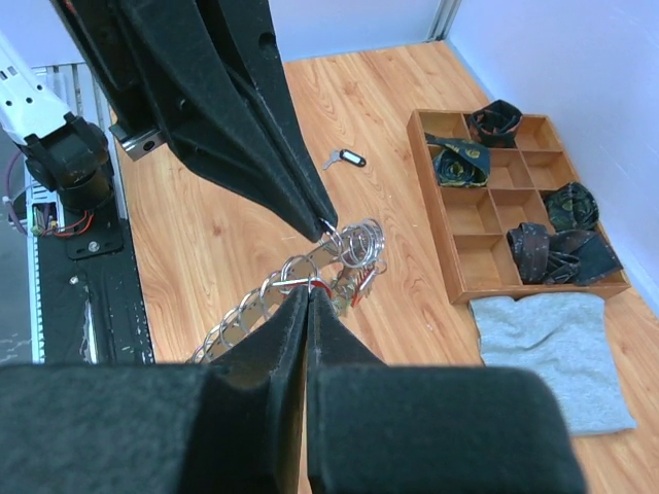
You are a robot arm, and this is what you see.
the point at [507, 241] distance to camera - 581 millimeters.
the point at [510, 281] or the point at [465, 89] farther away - The point at [465, 89].
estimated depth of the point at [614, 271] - 544 millimeters.
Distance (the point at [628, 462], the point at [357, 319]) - 378 millimeters.
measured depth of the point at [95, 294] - 516 millimeters.
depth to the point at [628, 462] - 496 millimeters.
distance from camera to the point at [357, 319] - 546 millimeters.
